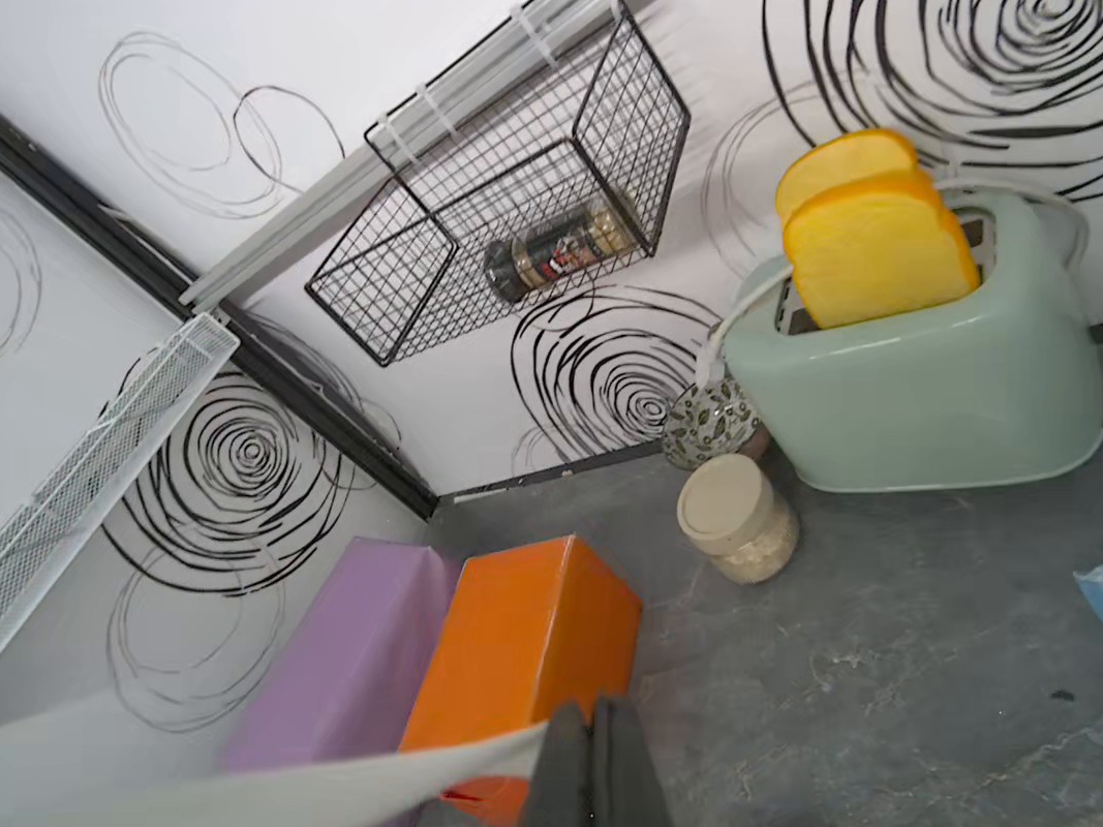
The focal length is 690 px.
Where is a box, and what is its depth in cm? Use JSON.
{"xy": [538, 646], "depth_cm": 54.0}
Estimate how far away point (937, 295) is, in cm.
44.2
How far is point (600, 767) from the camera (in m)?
0.078
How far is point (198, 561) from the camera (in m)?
0.814
